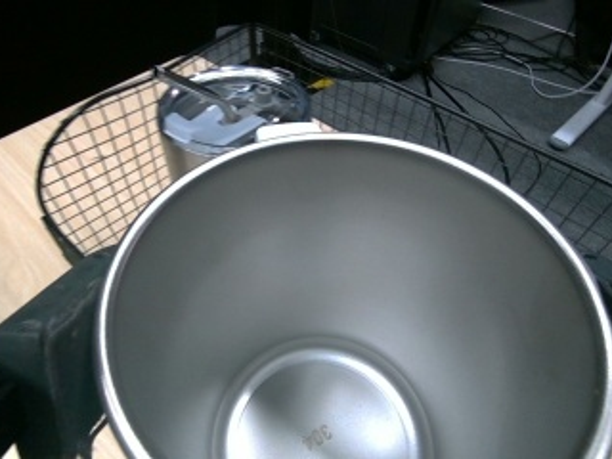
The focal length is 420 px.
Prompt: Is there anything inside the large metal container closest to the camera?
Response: No, it looks empty.

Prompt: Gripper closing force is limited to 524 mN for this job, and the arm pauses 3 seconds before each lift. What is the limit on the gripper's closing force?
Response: 524 mN

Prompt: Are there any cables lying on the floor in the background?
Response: Yes, there are.

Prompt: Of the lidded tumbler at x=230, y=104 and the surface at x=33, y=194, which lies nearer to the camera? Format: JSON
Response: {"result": "lidded tumbler at x=230, y=104"}

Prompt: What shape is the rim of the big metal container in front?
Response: The rim is round.

